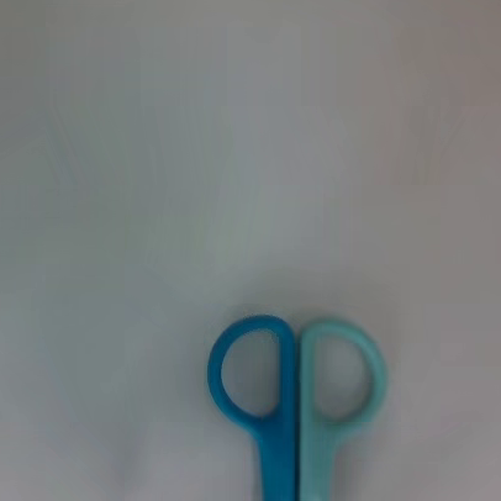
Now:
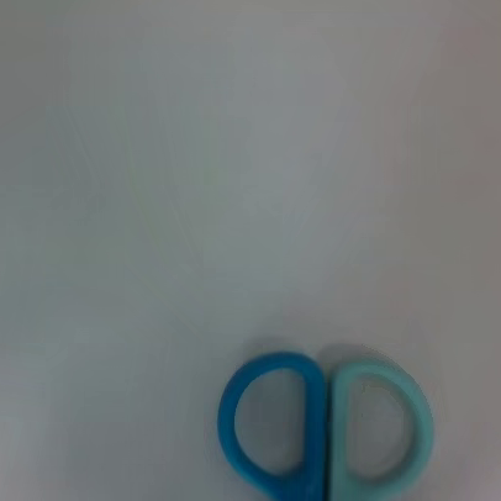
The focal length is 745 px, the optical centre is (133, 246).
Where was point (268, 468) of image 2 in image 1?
[250, 410]
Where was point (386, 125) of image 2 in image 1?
[342, 123]
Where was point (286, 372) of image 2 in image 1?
[263, 332]
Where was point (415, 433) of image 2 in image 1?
[372, 380]
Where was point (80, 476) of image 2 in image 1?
[93, 425]
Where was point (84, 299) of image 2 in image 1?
[92, 277]
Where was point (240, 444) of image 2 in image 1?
[225, 394]
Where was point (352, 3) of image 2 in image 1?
[310, 20]
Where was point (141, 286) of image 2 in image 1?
[139, 265]
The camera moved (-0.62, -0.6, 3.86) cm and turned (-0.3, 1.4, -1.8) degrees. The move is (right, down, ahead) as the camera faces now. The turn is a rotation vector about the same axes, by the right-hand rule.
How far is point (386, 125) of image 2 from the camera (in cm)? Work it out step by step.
Same point in image 1: (342, 123)
Lens distortion: small
Corrected for the turn = (342, 123) rotated by (0.3, -1.4, 1.8) degrees = (326, 126)
Disparity in x = 326 - 386 = -60 px
Pixels from centre = 326 - 133 = 193 px
Depth = (focal length * move right - pixels from centre * move ahead) / disparity = (745 * (-0.62) - 193 * 3.86) / (-60) = (-461.9 - 744.98) / (-60) = -1206.88 / (-60) = 20.1 cm
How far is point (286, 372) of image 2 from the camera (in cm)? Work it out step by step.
Same point in image 1: (263, 332)
Lens distortion: small
Corrected for the turn = (263, 332) rotated by (0.3, -1.4, 1.8) degrees = (242, 331)
Disparity in x = 242 - 286 = -44 px
Pixels from centre = 242 - 133 = 109 px
Depth = (focal length * move right - pixels from centre * move ahead) / disparity = (745 * (-0.62) - 109 * 3.86) / (-44) = (-461.9 - 420.74) / (-44) = -882.64 / (-44) = 20.1 cm
